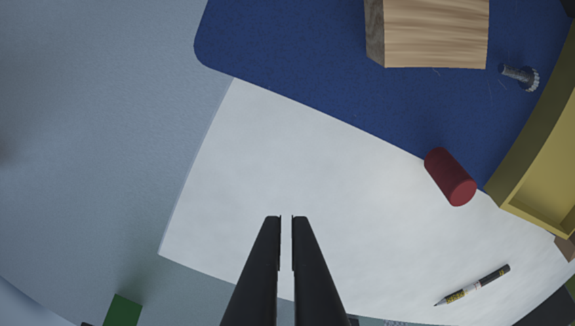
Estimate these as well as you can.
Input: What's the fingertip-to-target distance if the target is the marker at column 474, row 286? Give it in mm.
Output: Roughly 354 mm.
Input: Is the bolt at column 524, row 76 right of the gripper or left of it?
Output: The bolt at column 524, row 76? right.
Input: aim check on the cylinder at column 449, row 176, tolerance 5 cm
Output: nope
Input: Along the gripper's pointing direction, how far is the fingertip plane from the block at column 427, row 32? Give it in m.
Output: 0.039 m more.
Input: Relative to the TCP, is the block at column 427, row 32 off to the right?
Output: yep
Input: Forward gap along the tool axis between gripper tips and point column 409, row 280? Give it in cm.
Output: About 8.6 cm, forward only.
